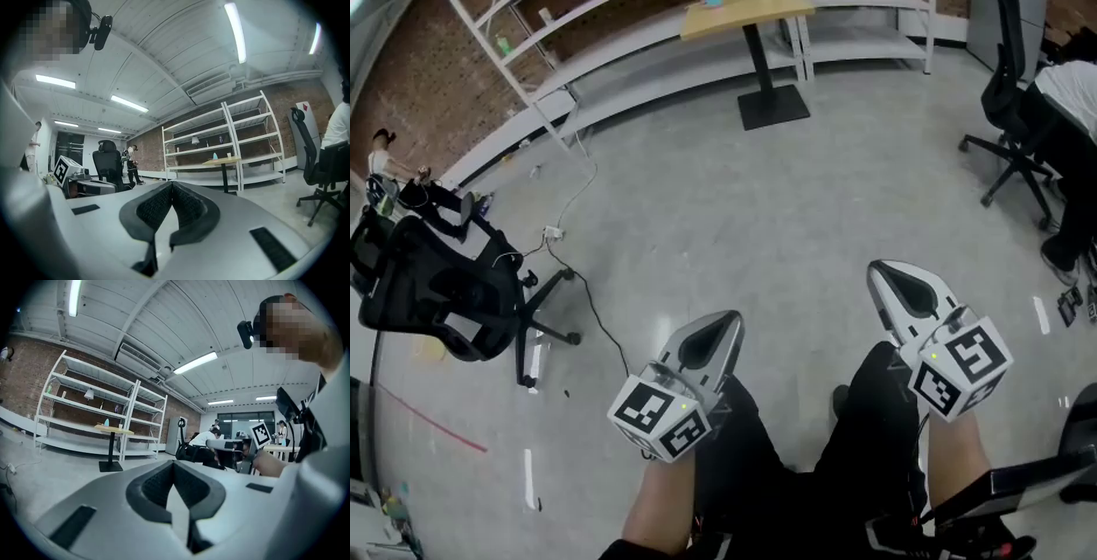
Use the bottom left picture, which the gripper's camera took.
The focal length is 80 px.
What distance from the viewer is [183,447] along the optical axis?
4.990ft

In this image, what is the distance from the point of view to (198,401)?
190.22 inches

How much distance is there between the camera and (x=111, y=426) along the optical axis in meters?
1.964

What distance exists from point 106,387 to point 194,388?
10.856 ft

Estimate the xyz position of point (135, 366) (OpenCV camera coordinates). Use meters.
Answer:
(-1.196, -1.609, 2.074)

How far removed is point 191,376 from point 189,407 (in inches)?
89.31

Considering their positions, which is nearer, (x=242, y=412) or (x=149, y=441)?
(x=149, y=441)

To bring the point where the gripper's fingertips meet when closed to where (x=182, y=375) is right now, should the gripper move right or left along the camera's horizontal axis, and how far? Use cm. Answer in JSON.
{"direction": "right", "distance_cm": 23.5}

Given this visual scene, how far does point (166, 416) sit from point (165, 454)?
1.541 meters

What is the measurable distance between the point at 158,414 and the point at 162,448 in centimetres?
137.6

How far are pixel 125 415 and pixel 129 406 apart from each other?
1.968 feet

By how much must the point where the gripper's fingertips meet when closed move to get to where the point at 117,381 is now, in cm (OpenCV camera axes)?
(-148.2, -102.9, 162.4)

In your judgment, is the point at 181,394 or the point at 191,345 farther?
the point at 181,394

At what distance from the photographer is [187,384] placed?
334.9 cm

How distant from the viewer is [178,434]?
3.090 metres

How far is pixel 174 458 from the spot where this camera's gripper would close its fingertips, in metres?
2.816

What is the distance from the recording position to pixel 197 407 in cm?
469.9

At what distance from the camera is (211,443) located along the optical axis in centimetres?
21.6

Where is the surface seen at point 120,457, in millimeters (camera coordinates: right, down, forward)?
(-1225, 860, 1552)

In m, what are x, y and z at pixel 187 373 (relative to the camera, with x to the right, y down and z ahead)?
(0.423, -1.644, 2.669)

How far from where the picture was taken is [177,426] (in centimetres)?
315.5

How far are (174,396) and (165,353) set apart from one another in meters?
1.919

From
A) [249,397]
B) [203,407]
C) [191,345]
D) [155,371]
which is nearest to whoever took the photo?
[191,345]

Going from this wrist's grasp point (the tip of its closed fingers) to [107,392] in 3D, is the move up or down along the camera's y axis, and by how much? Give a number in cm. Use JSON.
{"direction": "up", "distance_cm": 62.4}

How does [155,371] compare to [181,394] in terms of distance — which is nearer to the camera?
[155,371]

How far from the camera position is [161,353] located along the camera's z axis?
1.973 meters

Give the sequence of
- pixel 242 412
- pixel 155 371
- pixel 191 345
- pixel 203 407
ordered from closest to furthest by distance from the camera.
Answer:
pixel 191 345
pixel 155 371
pixel 242 412
pixel 203 407
